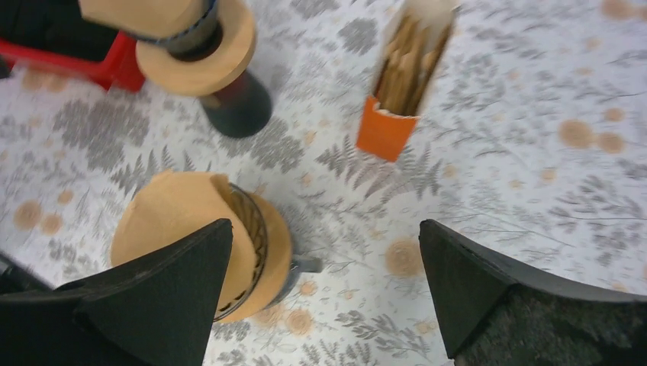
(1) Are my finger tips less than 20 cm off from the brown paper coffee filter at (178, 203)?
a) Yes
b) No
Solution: a)
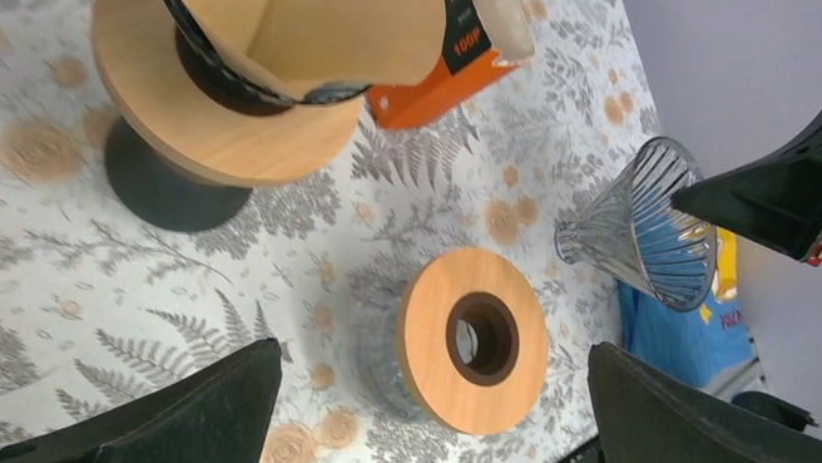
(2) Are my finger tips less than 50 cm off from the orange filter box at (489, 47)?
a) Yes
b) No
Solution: a)
